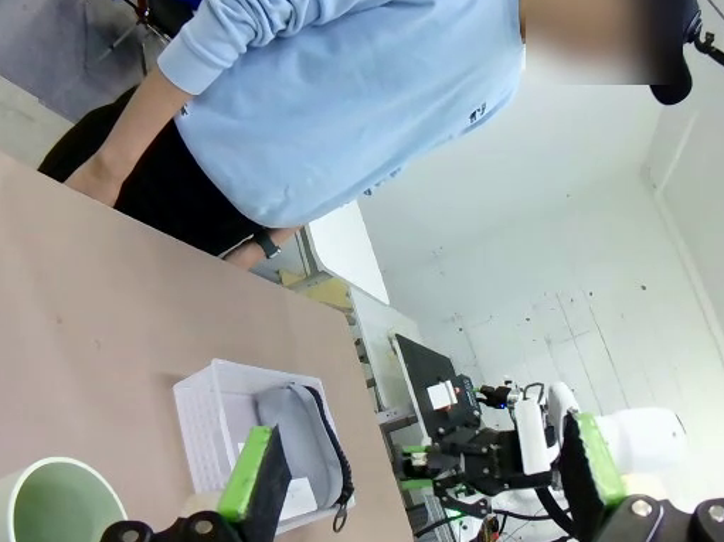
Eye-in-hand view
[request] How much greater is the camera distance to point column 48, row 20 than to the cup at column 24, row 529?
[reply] Roughly 1.44 m.
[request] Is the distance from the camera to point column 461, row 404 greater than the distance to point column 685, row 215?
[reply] No
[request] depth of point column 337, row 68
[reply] About 0.64 m from the camera.
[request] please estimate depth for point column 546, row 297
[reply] Approximately 3.12 m.
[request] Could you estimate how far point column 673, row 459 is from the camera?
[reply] That's 0.50 m.
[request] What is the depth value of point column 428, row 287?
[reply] Maybe 3.42 m.
